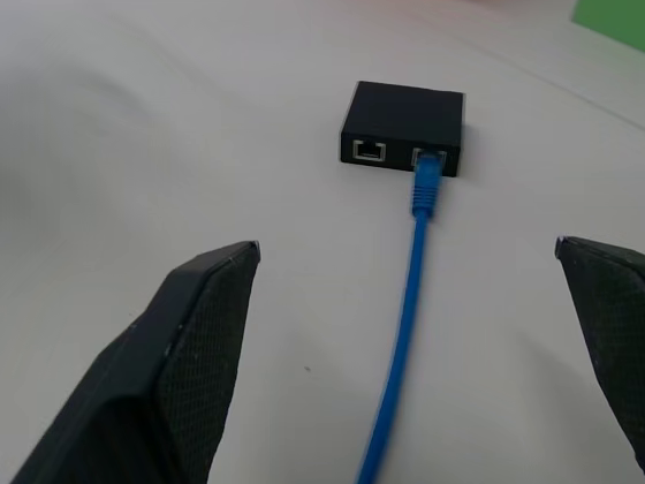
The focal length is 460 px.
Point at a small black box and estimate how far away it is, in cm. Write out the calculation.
Position in the image: (395, 121)
Edges: (346, 121), (461, 135)
Size in pixels = √((461 − 346)² + (135 − 121)²) = 116 px
True size ≈ 5.3 cm
Depth = focal length × true size ÷ size in pixels = 460 × 5.3 ÷ 116 = 21.0 cm
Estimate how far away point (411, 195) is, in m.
0.198
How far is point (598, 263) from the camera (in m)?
0.085
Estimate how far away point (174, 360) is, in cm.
6.0
